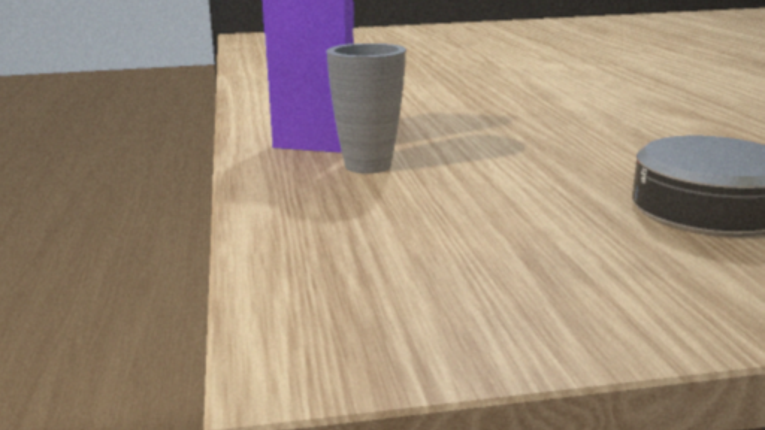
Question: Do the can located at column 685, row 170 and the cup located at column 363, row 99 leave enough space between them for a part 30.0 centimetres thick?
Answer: no

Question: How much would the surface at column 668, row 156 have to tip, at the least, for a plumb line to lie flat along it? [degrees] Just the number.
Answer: 89

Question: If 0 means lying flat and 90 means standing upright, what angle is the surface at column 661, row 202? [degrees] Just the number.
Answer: 90

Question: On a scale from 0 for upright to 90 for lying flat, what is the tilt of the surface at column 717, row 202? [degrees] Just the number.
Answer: 0

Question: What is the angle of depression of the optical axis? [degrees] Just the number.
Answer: 22

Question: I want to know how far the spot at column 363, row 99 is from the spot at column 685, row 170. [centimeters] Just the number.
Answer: 19.9

